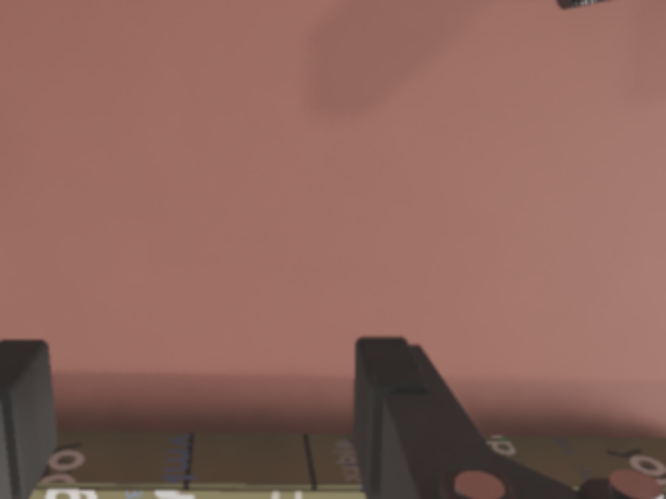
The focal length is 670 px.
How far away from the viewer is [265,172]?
5.72 inches

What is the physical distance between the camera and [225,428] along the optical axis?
16.4 cm

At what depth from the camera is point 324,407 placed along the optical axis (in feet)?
0.543

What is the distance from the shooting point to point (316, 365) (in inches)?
6.37

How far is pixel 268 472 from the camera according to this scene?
0.152 meters

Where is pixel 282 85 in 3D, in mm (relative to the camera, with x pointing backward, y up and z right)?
(-140, 35, -11)

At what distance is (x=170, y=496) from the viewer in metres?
0.144

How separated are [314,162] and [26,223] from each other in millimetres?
65

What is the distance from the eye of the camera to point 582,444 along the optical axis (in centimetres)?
17.5

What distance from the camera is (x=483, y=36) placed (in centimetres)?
14.3

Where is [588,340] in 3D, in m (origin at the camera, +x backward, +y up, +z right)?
(-0.170, -0.021, 0.060)

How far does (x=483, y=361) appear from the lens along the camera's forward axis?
168mm

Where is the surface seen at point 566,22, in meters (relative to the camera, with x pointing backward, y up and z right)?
(-0.145, 0.048, 0.049)
